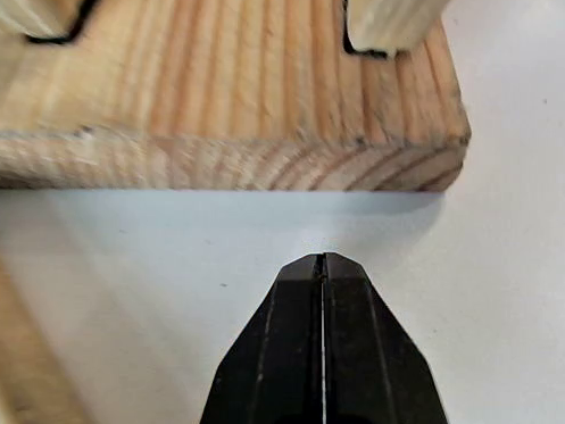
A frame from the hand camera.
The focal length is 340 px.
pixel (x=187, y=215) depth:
11.9 cm
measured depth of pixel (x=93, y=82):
11.5 cm
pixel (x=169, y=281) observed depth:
10.8 cm
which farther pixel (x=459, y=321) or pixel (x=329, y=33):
Pixel (x=329, y=33)
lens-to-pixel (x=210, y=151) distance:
10.7 cm
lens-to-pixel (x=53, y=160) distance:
11.5 cm
